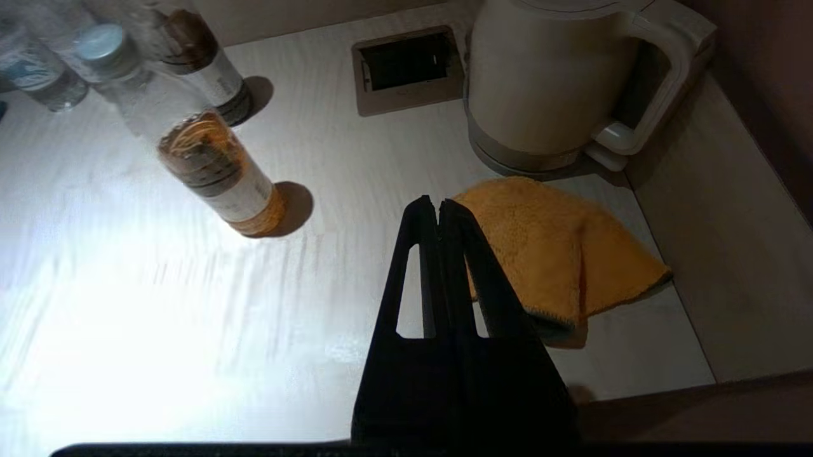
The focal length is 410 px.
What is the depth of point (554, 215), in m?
0.351
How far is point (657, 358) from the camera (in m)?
0.347
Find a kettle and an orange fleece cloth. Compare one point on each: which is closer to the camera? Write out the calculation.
Kettle: pixel (554, 46), depth ≈ 29.3 cm
Orange fleece cloth: pixel (580, 268), depth ≈ 33.6 cm
Comparison: 29.3 < 33.6
Closer to the camera: kettle
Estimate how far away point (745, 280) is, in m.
0.286
